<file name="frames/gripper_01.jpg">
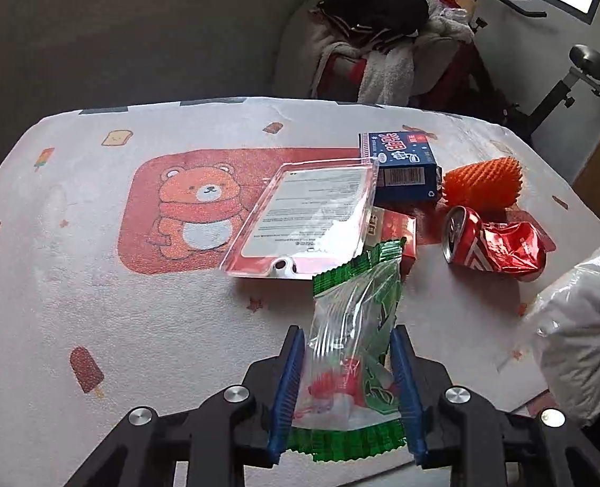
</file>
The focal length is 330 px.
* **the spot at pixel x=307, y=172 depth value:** 12.8 inches
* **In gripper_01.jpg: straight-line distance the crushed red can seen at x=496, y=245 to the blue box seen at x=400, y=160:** 5.0 inches
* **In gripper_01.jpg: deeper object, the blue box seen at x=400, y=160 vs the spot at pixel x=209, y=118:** The spot at pixel x=209, y=118
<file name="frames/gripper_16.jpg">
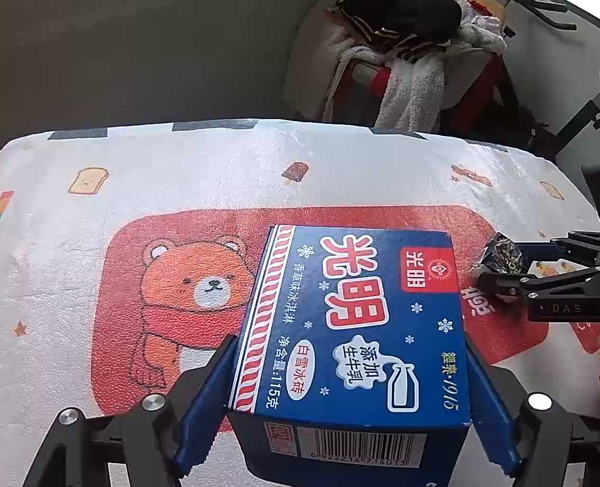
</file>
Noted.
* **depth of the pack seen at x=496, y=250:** 10.0 inches
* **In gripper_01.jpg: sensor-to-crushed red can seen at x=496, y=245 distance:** 10.2 inches
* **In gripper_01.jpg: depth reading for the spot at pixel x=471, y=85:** 47.5 inches
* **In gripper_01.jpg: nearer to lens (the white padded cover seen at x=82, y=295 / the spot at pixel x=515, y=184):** The white padded cover seen at x=82, y=295
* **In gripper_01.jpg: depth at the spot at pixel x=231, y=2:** 34.8 inches
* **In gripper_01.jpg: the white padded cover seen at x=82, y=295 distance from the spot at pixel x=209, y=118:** 12.1 inches
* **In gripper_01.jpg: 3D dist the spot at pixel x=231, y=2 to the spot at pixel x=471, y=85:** 42.5 inches
